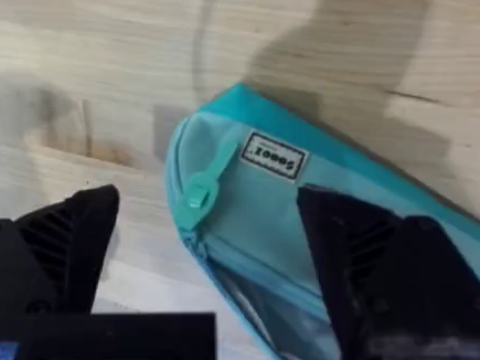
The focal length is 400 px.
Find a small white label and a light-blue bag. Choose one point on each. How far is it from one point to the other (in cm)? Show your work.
Small white label: at (272, 155), depth ≈ 21.1 cm
Light-blue bag: at (247, 151), depth ≈ 21.1 cm
Offset in the image plane ≈ 1.3 cm
Depth offset = 21.1 − 21.1 = 0.0 cm
Straight-line distance = √(offset in the image plane² + depth offset²) = √(1.3² + 0.0²) = 1.3 cm
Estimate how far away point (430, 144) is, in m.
0.244
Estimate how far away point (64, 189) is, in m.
0.333
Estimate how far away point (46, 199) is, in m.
0.341
